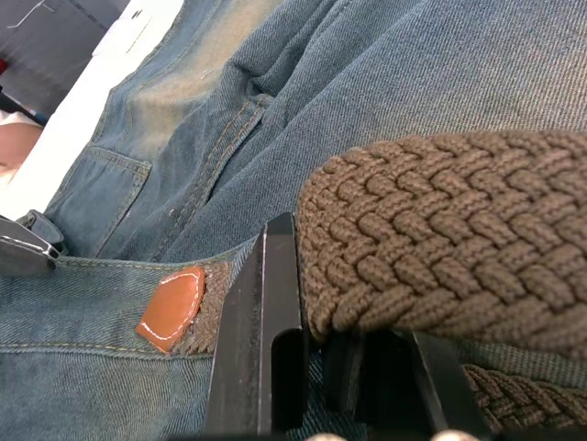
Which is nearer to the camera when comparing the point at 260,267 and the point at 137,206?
the point at 260,267

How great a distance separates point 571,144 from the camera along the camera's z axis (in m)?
0.057

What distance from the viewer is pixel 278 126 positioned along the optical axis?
145 millimetres

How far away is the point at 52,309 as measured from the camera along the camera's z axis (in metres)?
0.147

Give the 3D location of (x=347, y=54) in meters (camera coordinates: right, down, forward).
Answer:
(0.021, -0.062, 0.138)

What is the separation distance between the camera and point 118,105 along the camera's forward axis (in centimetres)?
33.0

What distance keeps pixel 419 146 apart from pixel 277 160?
0.205 feet

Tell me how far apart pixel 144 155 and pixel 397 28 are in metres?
0.199

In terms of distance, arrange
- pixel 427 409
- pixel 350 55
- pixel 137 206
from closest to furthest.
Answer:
pixel 427 409, pixel 350 55, pixel 137 206

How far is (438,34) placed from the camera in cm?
10.9

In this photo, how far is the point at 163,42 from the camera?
373 millimetres

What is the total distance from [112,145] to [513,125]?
30.2 centimetres

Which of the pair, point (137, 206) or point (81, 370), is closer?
point (81, 370)

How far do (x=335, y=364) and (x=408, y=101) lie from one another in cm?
7.9

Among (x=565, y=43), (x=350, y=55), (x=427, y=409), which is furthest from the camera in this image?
(x=350, y=55)

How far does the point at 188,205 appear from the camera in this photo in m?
0.163

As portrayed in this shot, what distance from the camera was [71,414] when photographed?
118 millimetres

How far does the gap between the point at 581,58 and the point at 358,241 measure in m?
0.081

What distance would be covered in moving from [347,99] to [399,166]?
0.058 metres

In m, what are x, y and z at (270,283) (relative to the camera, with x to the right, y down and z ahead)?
(-0.004, 0.013, 0.067)

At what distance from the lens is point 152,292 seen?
12.9 cm

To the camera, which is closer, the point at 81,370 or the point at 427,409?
the point at 427,409

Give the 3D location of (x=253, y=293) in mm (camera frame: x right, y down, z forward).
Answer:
(-7, 14, 67)
